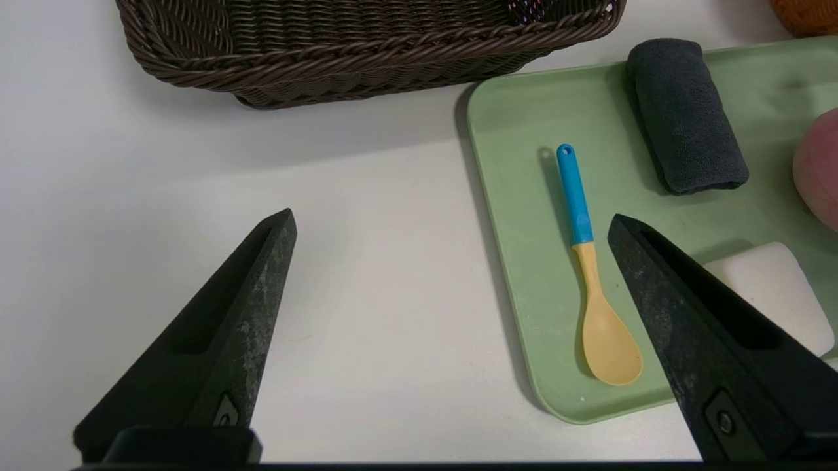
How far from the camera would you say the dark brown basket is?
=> 23 cm.
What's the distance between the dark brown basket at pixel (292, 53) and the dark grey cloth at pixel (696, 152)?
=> 29 cm.
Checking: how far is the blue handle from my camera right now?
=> 32 cm.
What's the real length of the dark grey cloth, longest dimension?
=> 13 cm.
